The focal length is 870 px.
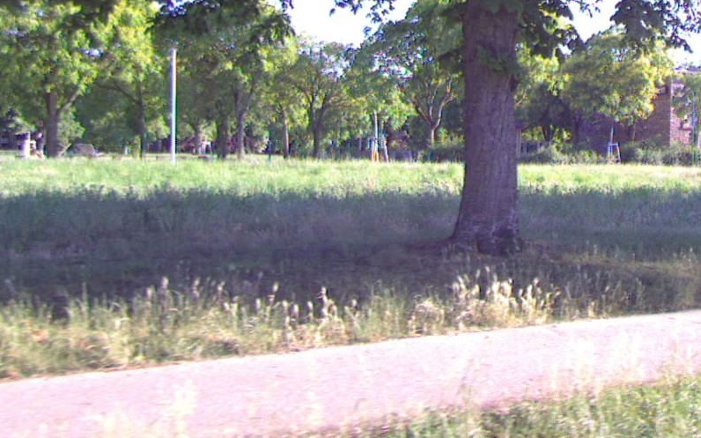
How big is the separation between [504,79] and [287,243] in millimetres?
2737

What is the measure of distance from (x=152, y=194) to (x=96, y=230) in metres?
2.18

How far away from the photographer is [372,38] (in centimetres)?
4611

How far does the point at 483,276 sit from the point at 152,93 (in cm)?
4093

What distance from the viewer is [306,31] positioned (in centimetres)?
4822

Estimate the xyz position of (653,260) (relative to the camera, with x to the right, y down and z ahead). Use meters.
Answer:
(2.78, 0.38, 7.72)

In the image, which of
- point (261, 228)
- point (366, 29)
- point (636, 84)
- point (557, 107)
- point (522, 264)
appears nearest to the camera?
point (522, 264)

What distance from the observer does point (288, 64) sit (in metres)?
48.7

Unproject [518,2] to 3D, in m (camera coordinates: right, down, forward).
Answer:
(1.96, -2.43, 9.86)

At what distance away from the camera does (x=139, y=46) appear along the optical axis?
34.9 meters

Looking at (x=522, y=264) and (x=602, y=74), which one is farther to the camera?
(x=602, y=74)

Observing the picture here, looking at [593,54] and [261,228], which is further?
[593,54]

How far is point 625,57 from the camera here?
51.4 m

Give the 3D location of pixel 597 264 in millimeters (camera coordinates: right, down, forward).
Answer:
(2259, 415, 7755)

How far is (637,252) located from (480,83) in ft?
7.30

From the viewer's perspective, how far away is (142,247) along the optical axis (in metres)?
7.86

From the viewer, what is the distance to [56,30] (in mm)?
33526

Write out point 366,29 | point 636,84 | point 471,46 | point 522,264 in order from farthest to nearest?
point 636,84 → point 366,29 → point 471,46 → point 522,264

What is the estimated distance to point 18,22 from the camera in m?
39.8

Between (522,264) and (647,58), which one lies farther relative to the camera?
(647,58)

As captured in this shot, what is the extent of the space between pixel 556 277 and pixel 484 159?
5.67ft

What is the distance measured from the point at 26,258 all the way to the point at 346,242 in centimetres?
261

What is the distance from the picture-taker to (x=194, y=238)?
8.37 m
